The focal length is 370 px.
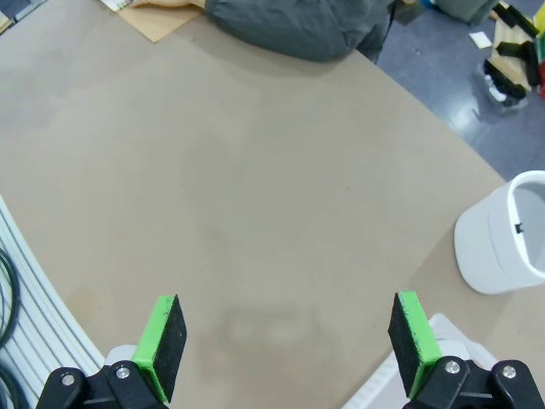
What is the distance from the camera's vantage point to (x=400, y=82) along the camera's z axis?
1.634 meters

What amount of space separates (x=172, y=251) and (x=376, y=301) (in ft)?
0.874

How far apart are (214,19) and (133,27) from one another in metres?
0.148

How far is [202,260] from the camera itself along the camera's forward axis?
45.8 centimetres

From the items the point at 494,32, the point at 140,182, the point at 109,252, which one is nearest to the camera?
the point at 109,252

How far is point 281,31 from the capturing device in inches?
20.00

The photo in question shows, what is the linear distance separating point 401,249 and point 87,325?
1.402 feet

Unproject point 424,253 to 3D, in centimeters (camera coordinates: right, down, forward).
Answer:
(20.4, 6.7, 46.9)

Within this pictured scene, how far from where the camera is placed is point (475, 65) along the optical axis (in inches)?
66.95

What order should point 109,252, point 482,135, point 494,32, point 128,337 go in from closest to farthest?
point 128,337
point 109,252
point 482,135
point 494,32

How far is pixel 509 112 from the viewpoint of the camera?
1615 mm

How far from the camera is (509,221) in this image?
0.350 m

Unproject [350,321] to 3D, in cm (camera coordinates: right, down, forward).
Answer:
(9.6, 14.6, 43.9)

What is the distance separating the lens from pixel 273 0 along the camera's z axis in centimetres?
49.5

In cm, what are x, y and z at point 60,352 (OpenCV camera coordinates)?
(-36.8, 25.4, 53.2)

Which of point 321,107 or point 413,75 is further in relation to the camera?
point 413,75

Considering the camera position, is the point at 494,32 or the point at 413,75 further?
the point at 494,32

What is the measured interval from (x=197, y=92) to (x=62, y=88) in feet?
0.798

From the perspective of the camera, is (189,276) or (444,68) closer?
(189,276)

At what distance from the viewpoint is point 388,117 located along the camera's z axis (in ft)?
1.761

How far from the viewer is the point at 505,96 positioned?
1522 mm

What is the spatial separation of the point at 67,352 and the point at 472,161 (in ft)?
2.417

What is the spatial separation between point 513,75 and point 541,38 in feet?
1.729
